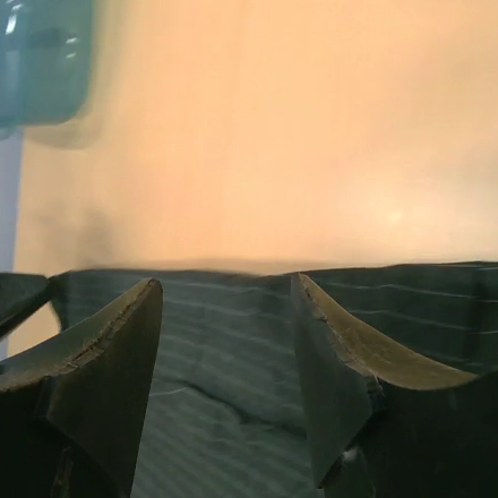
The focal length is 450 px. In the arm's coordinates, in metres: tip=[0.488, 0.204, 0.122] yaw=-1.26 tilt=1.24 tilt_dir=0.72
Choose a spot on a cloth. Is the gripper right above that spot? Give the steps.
Cloth: pixel (228, 340)
Where the gripper would land: (359, 291)
Offset right in the picture ≈ -0.094 m
Offset up in the picture ≈ -0.025 m
Picture right, in the arm's axes = (cos(yaw), sin(yaw)) = (cos(-1.26), sin(-1.26)) = (0.306, -0.952)
Picture up, in the arm's axes = (-sin(yaw), cos(yaw)) = (0.952, 0.306)
Move = offset right × picture right + offset up × picture up = -0.094 × (0.306, -0.952) + (-0.025) × (0.952, 0.306) = (-0.053, 0.082) m
Goal = tip + move = (0.488, 0.204) + (-0.053, 0.082) = (0.435, 0.286) m
Length of the move = √((-0.053)² + 0.082²) = 0.098 m
Lined up (within 0.02 m)? 0.098 ≥ 0.02, so no
